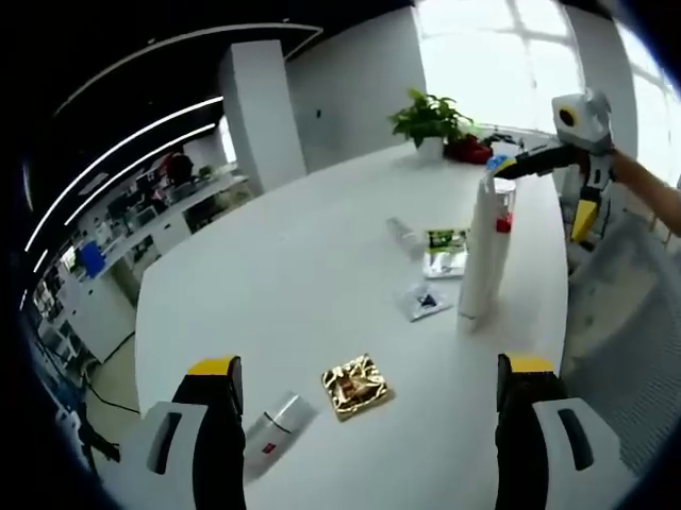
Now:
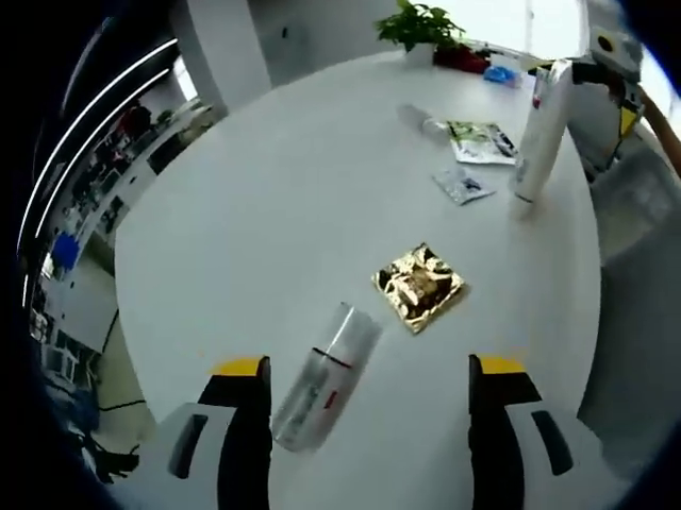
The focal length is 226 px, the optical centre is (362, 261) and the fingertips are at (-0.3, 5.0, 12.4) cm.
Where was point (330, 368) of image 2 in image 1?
[274, 430]
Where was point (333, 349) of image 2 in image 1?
[278, 418]
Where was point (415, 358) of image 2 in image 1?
[338, 439]
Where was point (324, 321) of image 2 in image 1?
[276, 397]
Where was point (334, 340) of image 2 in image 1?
[280, 413]
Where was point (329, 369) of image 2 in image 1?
[273, 430]
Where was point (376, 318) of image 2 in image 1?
[314, 404]
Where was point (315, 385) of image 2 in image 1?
[262, 437]
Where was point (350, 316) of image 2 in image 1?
[294, 400]
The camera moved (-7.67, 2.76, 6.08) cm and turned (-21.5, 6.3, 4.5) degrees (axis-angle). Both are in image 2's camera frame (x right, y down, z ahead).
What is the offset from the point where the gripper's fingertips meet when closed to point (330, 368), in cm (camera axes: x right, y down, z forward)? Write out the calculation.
In image 1: (274, 430)
Lens distortion: too large to triangulate
Depth by eye ≈ 14.1 cm
Right of the camera ≈ -2.2 cm
Down from the camera ≈ 7.3 cm
From the fingertips = (right, down, depth) − fingertips = (-2.2, 7.3, 14.1) − (-0.3, 5.0, 12.4) = (-1.9, 2.3, 1.7) cm
Would the fingertips close on that exact spot? no
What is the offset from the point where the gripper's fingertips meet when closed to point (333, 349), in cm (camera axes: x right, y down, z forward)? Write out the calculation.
In image 1: (278, 418)
Lens distortion: too large to triangulate
Depth by eye ≈ 14.9 cm
Right of the camera ≈ -2.0 cm
Down from the camera ≈ 6.1 cm
From the fingertips = (right, down, depth) − fingertips = (-2.0, 6.1, 14.9) − (-0.3, 5.0, 12.4) = (-1.7, 1.1, 2.5) cm
Would the fingertips close on that exact spot? no
